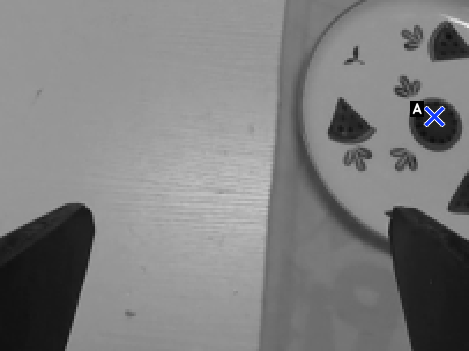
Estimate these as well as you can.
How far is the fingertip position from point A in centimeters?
29.8 cm
